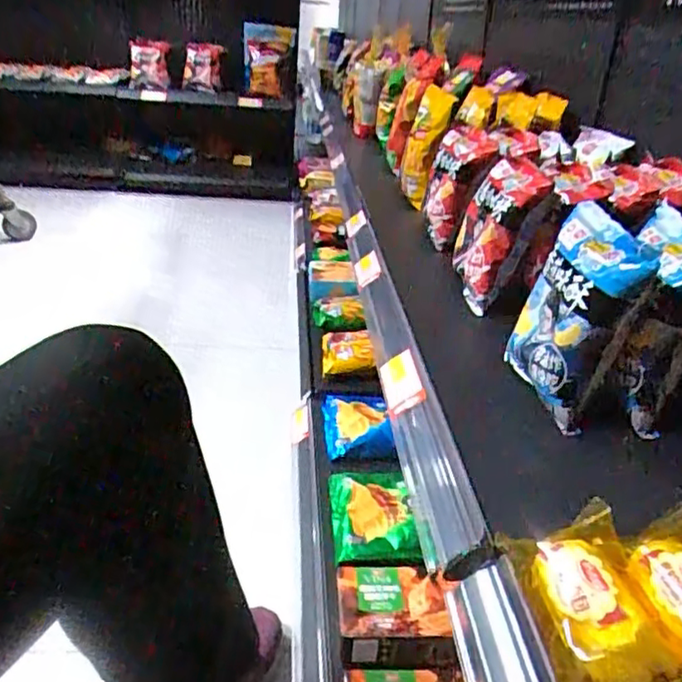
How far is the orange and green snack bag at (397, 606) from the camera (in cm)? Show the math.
Endpoints: (336, 584), (456, 584)
True size ~ 13.4 cm
Size in the image = 456 - 336 = 120 px
Focal length ~ 630 px
Distance from the camera = focal length * true size / size in the image = 630 * 13.4 / 120 = 70.3 cm
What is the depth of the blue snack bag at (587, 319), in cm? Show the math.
Endpoints: (578, 203), (580, 431)
True size ~ 19.5 cm
Size in the image = sqrt((580 - 578)**2 + (431 - 203)**2) = 228 px
Distance from the camera = focal length * true size / size in the image = 630 * 19.5 / 228 = 53.9 cm
